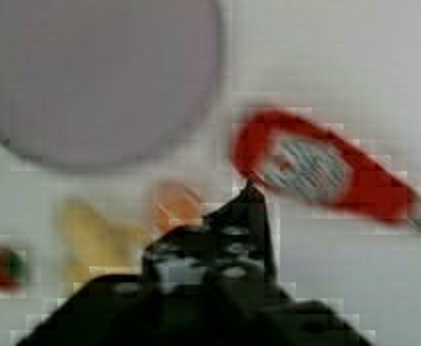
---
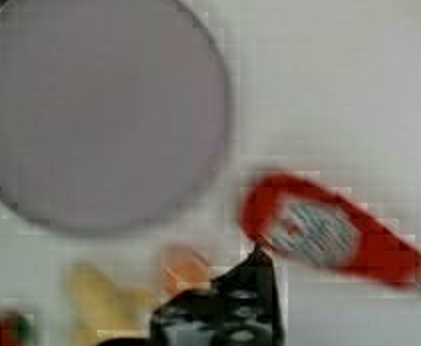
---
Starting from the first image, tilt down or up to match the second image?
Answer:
up
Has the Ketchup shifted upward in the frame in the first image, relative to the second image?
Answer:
yes
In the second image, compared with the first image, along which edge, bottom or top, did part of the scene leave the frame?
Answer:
bottom
